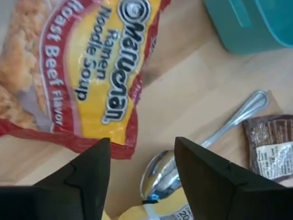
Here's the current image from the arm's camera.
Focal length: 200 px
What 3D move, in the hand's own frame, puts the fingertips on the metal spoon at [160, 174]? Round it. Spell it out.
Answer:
two centimetres right; five centimetres down; four centimetres forward
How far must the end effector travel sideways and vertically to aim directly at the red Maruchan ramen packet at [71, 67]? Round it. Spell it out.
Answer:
five centimetres left; four centimetres up
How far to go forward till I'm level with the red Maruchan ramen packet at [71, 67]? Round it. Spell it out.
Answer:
three centimetres
